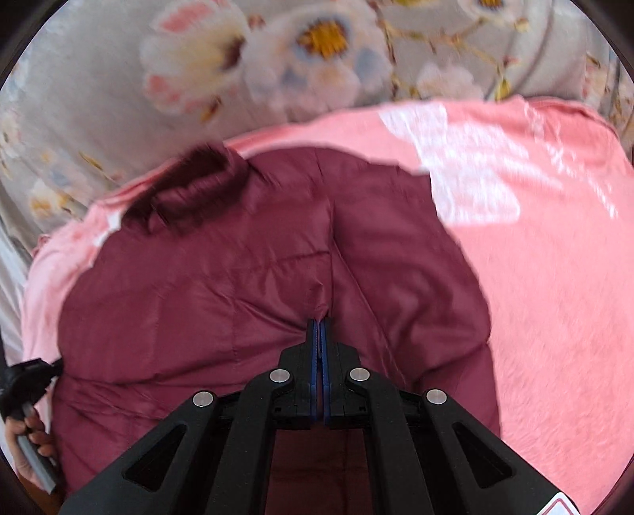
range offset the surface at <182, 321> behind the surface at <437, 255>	20 mm
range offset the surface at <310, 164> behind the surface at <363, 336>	102 mm
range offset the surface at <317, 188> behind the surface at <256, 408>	141 mm
